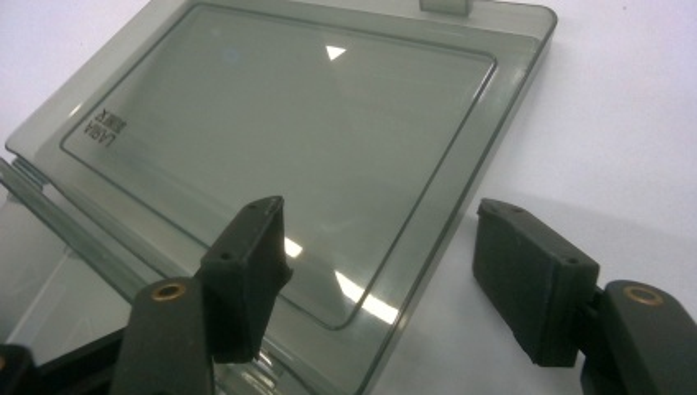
Work out how far the spot at [492, 323] is from the camera's viewpoint.
around 4.1 inches
In this picture, how far from the camera is the spot at [346, 208]?
around 5.0 inches
Say which is nearer to the lens: the spot at [421, 262] or the spot at [219, 277].
the spot at [219, 277]
How much distance separates the camera from the spot at [263, 91]?
around 6.6 inches
Depth of the spot at [403, 242] from the viewer?
around 4.3 inches
Report the depth value at the spot at [326, 96].
around 6.1 inches
What is the distance between the spot at [219, 277] and the spot at [326, 96], measured point to point?
around 4.2 inches
